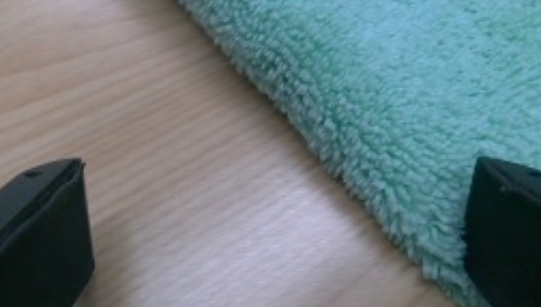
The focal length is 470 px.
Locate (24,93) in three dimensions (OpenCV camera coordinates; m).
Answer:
(-0.066, -0.016, 0.123)

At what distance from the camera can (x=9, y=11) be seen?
0.450 ft

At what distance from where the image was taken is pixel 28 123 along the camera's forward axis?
11.8 cm

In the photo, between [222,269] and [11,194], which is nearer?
[11,194]

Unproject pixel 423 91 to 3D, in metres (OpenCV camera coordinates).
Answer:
(0.034, -0.013, 0.105)

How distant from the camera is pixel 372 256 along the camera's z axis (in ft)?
0.340

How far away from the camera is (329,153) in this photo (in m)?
0.103

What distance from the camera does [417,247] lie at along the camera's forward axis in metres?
0.092

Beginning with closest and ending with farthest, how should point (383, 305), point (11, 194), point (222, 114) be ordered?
point (11, 194), point (383, 305), point (222, 114)

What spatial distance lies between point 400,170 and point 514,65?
0.043 metres

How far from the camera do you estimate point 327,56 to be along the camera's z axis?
105 millimetres

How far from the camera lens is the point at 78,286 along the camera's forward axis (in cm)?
9.0

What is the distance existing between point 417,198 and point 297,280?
3.1 cm

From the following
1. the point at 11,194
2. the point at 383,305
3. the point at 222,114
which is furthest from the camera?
the point at 222,114

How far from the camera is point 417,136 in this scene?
0.323ft

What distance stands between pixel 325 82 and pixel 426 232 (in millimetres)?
37

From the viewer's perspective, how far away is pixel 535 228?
2.89 inches

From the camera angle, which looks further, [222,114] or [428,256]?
[222,114]

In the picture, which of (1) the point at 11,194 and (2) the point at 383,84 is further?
(2) the point at 383,84

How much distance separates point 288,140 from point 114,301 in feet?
0.181

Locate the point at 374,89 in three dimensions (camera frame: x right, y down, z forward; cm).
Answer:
(2.2, -1.4, 10.3)

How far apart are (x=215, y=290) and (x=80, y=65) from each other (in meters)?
0.074
